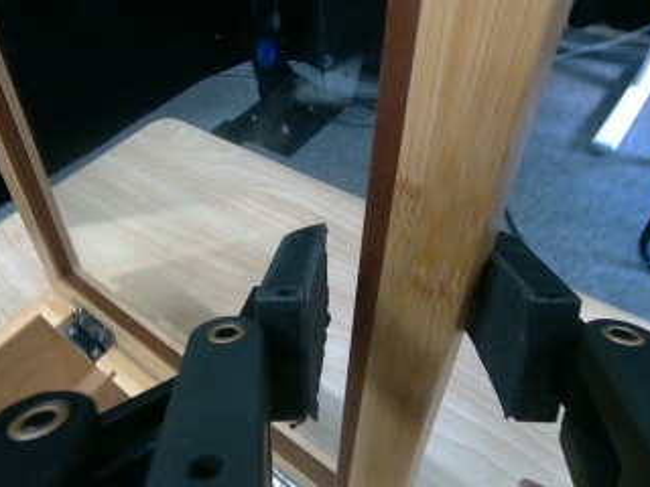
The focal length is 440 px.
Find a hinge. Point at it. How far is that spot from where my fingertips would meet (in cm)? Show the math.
Where the fingertips would meet: at (387, 268), depth ~ 11.2 cm
Hinge: at (88, 333), depth ~ 23.3 cm
Forward = object depth - fingertip depth = 23.3 - 11.2 = 12.1 cm
Right of the fingertips ~ -14.9 cm
Down from the fingertips ~ 4.2 cm
Straight-line distance = sqrt(forward**2 + right**2 + down**2) = sqrt(12.1**2 + (-14.9)**2 + 4.2**2) = 19.6 cm
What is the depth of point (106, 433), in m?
0.061
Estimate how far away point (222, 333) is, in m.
0.070
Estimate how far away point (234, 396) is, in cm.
5.6
